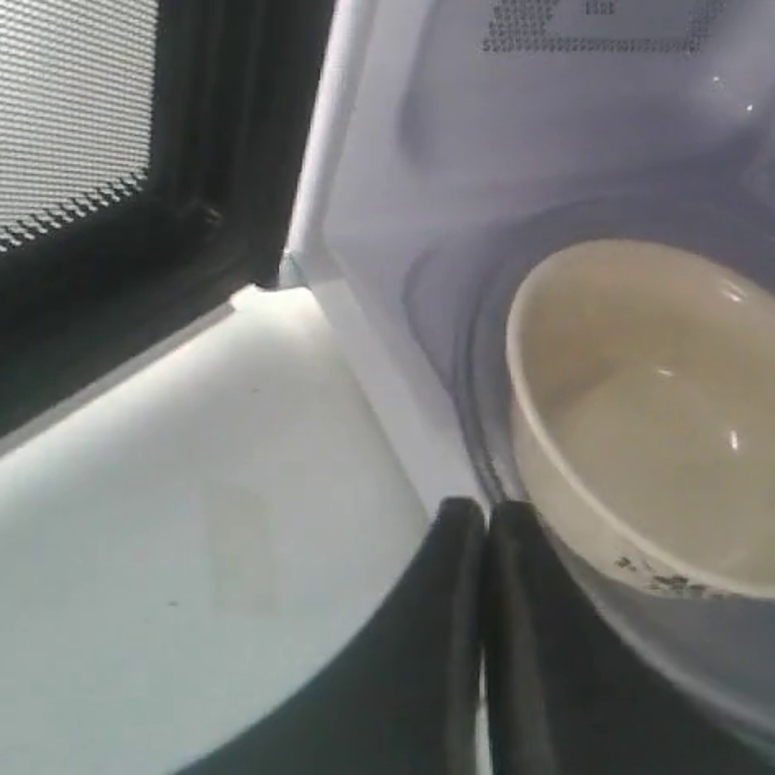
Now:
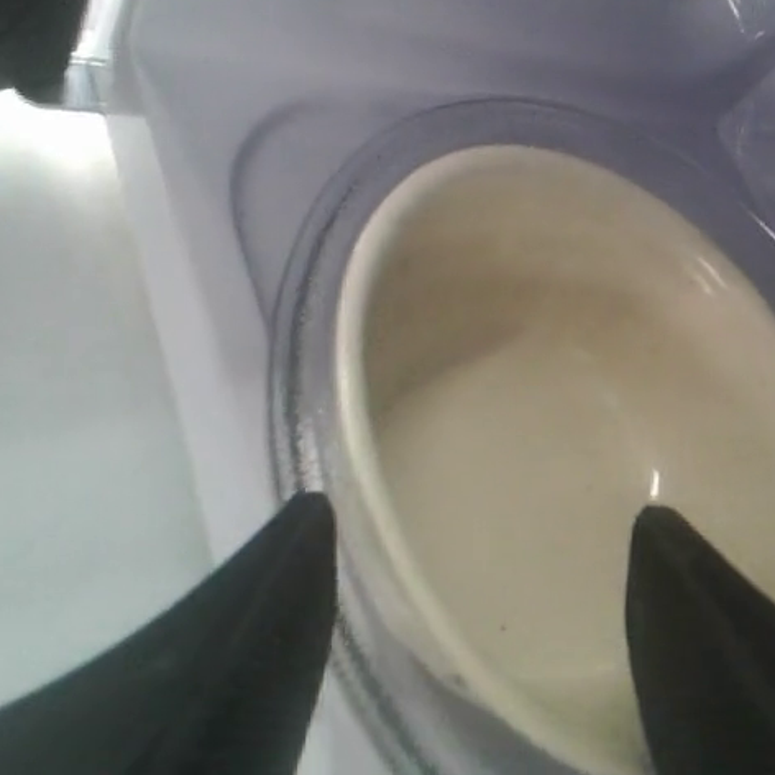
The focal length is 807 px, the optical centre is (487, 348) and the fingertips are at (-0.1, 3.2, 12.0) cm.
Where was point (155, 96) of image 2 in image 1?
[345, 264]
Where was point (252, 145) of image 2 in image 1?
[410, 281]
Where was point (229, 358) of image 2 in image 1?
[431, 418]
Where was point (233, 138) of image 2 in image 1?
[398, 279]
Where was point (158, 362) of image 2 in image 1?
[375, 436]
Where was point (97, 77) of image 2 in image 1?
[299, 264]
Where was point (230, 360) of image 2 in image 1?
[433, 419]
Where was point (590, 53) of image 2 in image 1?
[625, 154]
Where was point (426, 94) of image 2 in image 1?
[516, 217]
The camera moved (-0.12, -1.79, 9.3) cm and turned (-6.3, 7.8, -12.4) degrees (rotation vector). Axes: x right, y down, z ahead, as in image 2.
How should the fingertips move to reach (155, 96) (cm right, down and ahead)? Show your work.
Same point in image 1: (345, 264)
Lens distortion: small
Without the rotation = (345, 264) rotated by (6.3, -7.8, 12.4) degrees = (258, 127)
Shift in x = 258 - 155 = 103 px
Pixels from centre = 258 - 487 = -229 px
Depth = (focal length * move right - pixels from centre * move ahead) / shift = (807 * (-0.12) - (-229) * 9.3) / 103 = (-96.84 - (-2129.7)) / 103 = 2032.86 / 103 = 19.7 cm
Right of the camera = (x - centre x) * depth / focal length = (155 - 487) * 19.7 / 807 = -8.1 cm
Down from the camera = (y - centre y) * depth / focal length = (96 - 348) * 19.7 / 807 = -6.2 cm
From the fingertips = (right, down, depth) - fingertips = (-8.1, -6.2, 19.7) - (-0.1, 3.2, 12.0) = (-8.0, -9.4, 7.7) cm
Between the fingers? no
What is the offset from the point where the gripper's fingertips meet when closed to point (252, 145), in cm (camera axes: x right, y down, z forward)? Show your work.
Same point in image 1: (410, 281)
Lens distortion: small
Without the rotation = (410, 281) rotated by (6.3, -7.8, 12.4) degrees = (322, 161)
Shift in x = 322 - 252 = 70 px
Pixels from centre = 322 - 487 = -165 px
Depth = (focal length * move right - pixels from centre * move ahead) / shift = (807 * (-0.12) - (-165) * 9.3) / 70 = (-96.84 - (-1534.5)) / 70 = 1437.66 / 70 = 20.5 cm
Right of the camera = (x - centre x) * depth / focal length = (252 - 487) * 20.5 / 807 = -6.0 cm
Down from the camera = (y - centre y) * depth / focal length = (145 - 348) * 20.5 / 807 = -5.2 cm
From the fingertips = (right, down, depth) - fingertips = (-6.0, -5.2, 20.5) - (-0.1, 3.2, 12.0) = (-5.9, -8.4, 8.5) cm
Between the fingers? no
